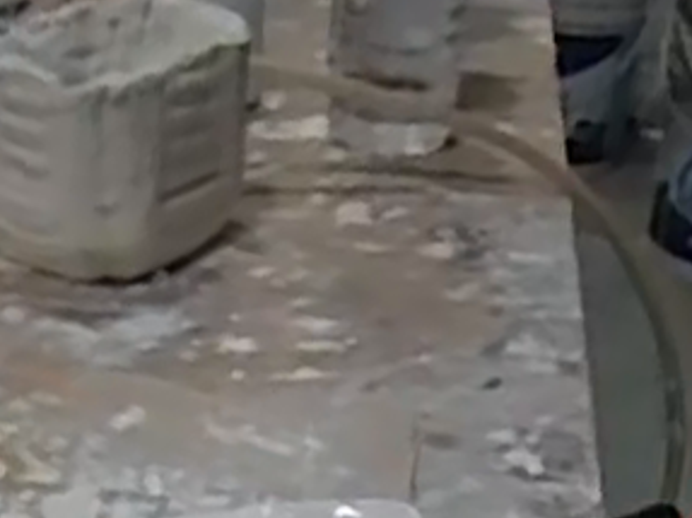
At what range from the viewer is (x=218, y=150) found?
2.226 ft

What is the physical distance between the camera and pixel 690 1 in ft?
8.927

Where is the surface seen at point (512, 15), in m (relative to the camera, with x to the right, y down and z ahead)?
(0.098, -0.146, 1.058)

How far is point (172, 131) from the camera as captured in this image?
642mm

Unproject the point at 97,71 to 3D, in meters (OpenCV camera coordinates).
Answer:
(-0.104, -0.079, 0.715)

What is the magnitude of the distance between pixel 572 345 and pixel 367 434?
4.69 inches

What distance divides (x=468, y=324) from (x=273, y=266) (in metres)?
0.083

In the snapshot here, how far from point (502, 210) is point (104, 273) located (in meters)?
0.197

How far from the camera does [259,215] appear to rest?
73.4cm

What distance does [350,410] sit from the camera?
0.570 metres

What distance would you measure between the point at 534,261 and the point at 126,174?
181 mm

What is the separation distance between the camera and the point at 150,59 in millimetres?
722

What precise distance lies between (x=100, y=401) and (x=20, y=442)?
40 millimetres

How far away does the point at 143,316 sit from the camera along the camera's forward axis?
2.073 feet

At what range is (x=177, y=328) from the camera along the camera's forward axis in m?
0.628

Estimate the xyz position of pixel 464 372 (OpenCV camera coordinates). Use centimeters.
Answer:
(4.2, 4.1, 61.8)

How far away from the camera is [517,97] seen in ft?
3.048
